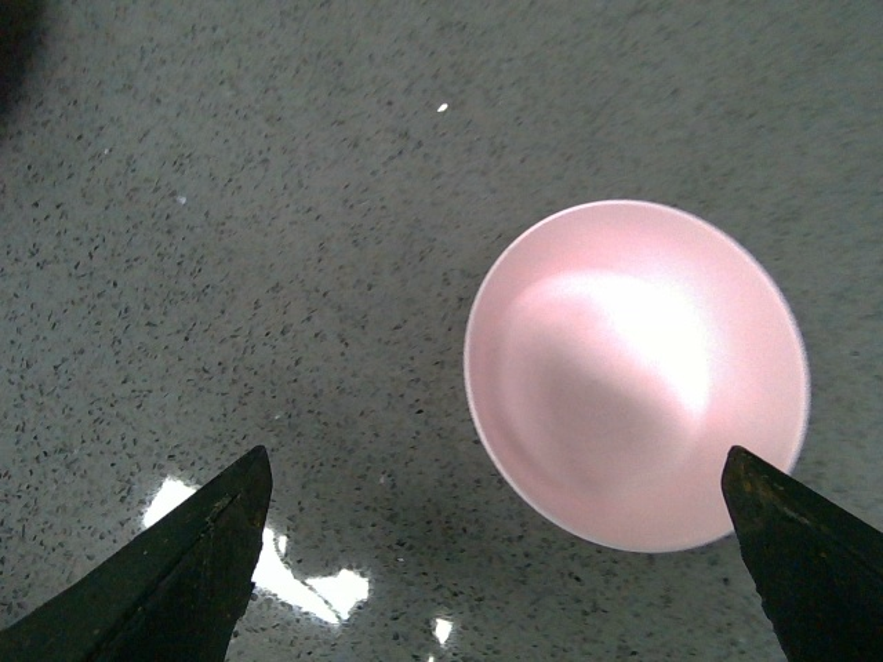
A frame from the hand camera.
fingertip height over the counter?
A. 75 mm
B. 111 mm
B
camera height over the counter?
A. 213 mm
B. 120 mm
A
